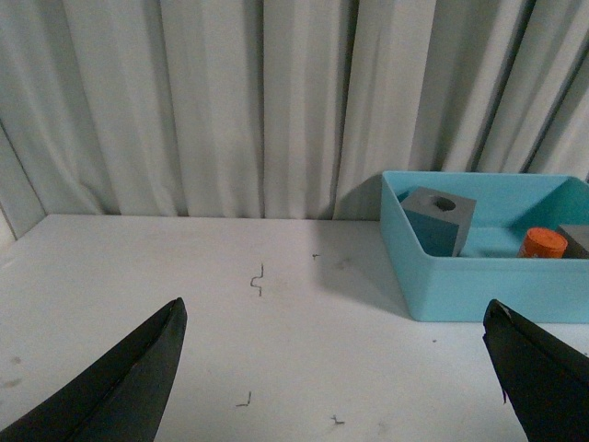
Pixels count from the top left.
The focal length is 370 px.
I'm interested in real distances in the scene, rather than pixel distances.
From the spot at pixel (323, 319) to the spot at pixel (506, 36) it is 44.6 centimeters.
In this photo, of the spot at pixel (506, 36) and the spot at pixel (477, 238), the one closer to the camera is the spot at pixel (506, 36).
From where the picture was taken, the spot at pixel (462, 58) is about 51.3 centimeters away.
